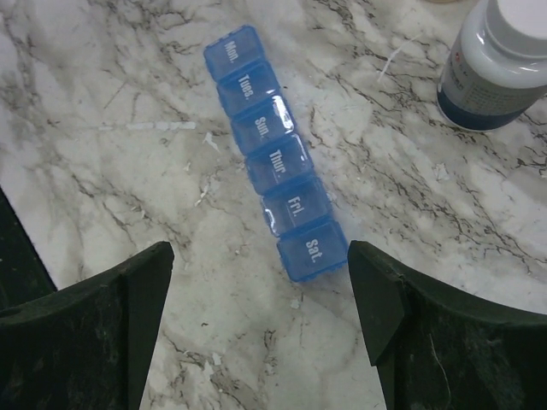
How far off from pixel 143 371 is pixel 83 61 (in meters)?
0.280

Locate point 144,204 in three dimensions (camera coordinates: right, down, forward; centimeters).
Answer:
(-10.0, -0.2, 25.7)

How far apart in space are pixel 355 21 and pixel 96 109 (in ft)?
0.711

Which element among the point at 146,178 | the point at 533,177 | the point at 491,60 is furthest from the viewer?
the point at 146,178

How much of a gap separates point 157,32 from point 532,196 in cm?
29.0

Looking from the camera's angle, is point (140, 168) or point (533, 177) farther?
point (140, 168)

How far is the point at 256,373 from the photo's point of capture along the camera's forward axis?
22.0 cm

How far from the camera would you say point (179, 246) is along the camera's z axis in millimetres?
245

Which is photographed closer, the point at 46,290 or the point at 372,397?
the point at 372,397

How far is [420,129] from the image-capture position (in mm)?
210

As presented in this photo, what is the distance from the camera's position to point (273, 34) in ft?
0.801

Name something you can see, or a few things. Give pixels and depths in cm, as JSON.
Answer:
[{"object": "containers", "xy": [275, 162], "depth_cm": 20.9}]

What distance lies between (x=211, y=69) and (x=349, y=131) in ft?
0.334

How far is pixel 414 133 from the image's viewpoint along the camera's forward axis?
0.691ft

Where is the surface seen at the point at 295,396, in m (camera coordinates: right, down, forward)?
(0.013, 0.121, 0.212)

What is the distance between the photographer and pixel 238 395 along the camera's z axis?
0.222 meters

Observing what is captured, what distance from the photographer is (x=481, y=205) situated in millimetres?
196

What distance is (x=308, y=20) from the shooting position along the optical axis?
0.238 metres
